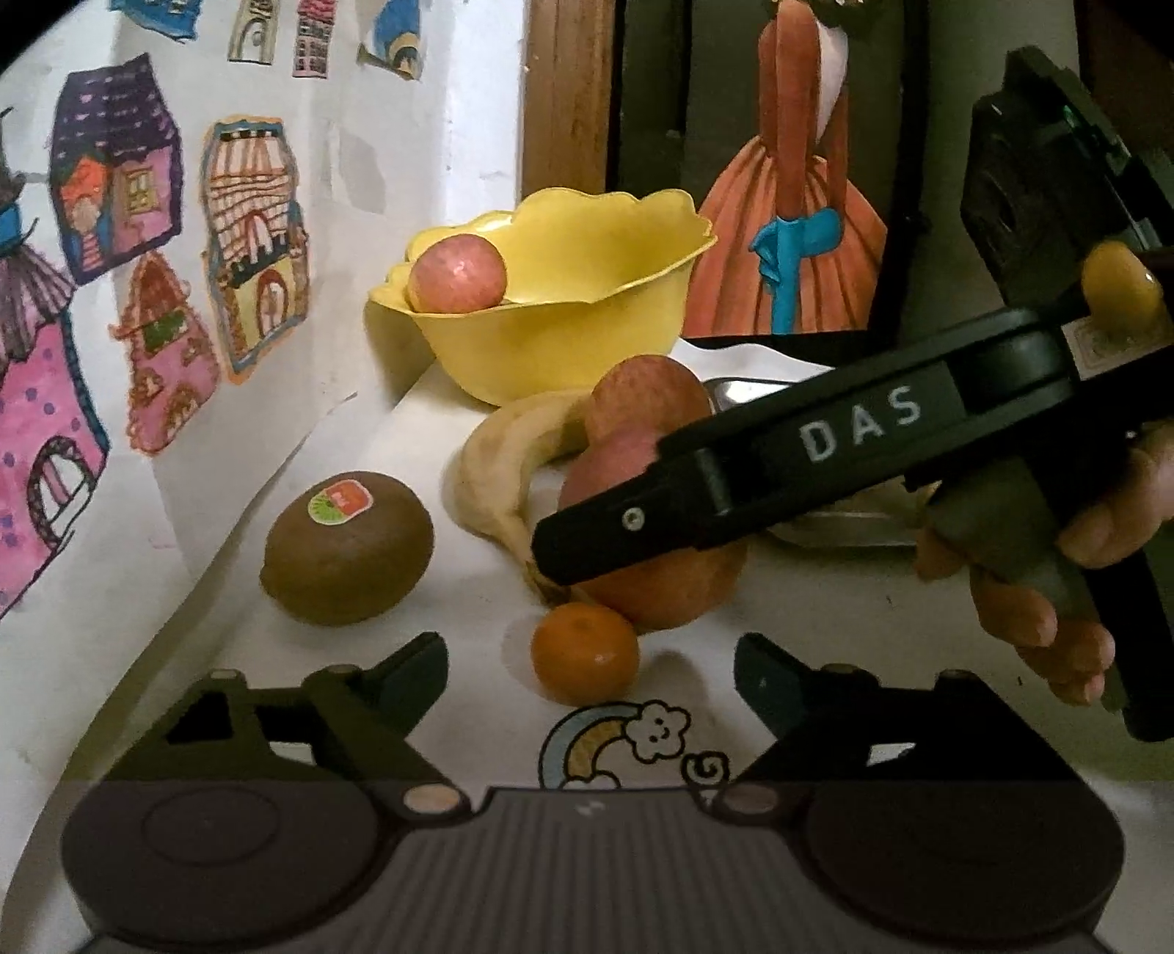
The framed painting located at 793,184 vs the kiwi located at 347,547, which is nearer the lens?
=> kiwi
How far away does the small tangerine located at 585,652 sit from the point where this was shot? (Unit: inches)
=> 6.1
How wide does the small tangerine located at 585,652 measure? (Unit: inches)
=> 1.3
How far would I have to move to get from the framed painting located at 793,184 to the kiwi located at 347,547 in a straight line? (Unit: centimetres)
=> 91.1
